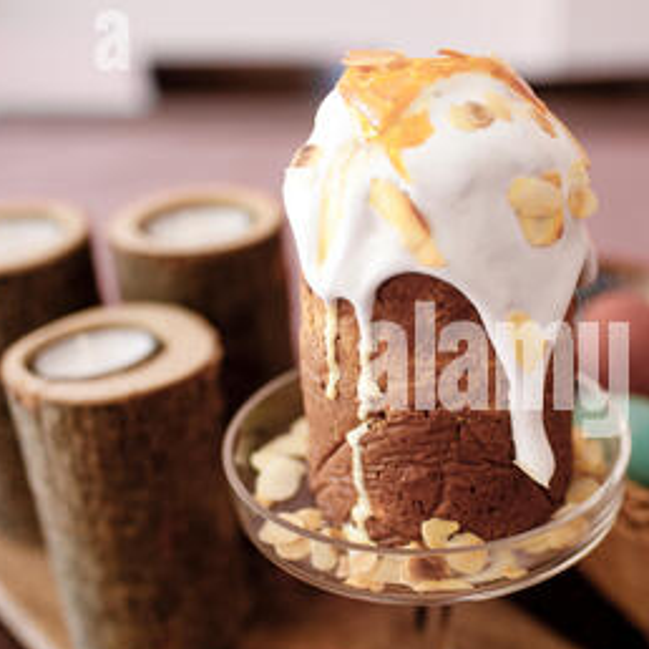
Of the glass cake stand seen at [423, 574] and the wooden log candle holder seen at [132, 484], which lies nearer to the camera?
The glass cake stand.

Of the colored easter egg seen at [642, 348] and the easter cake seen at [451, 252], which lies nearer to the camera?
The easter cake.

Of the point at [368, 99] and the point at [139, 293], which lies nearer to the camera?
The point at [368, 99].

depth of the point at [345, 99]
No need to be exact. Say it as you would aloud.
Nineteen inches.

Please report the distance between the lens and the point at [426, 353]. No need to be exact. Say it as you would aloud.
Nineteen inches.

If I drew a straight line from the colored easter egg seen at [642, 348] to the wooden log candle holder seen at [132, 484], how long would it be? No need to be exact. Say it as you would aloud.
Eight inches.

